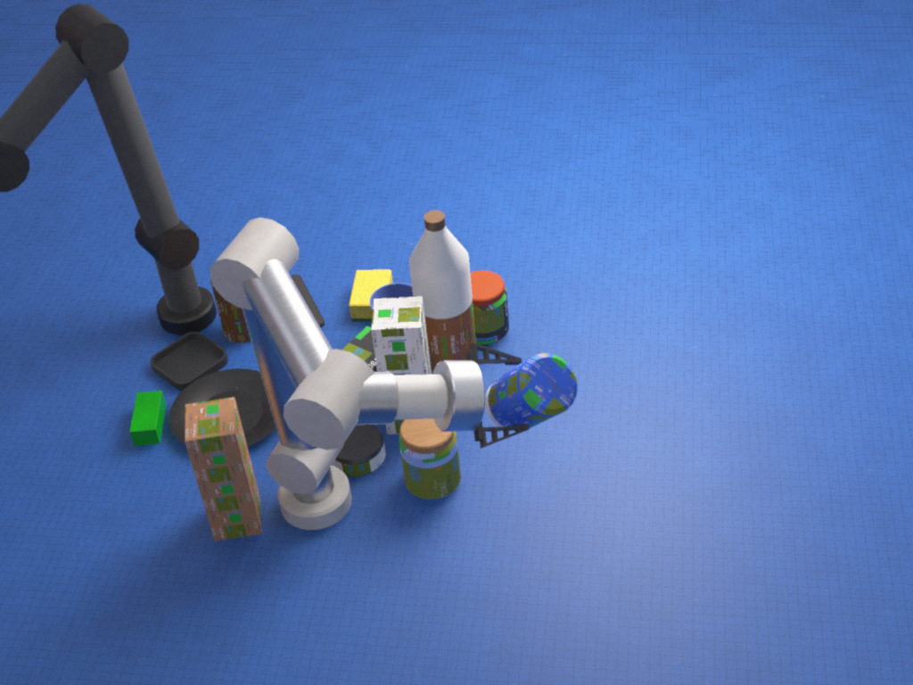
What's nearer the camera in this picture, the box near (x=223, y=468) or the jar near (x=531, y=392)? The jar
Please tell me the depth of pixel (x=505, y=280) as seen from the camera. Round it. 2.3 metres
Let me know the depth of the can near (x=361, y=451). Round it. 2.0 metres
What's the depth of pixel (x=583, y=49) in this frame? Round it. 2.8 metres
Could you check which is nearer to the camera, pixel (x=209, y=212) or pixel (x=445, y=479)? Pixel (x=445, y=479)
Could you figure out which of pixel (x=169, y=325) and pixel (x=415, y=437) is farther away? Pixel (x=169, y=325)
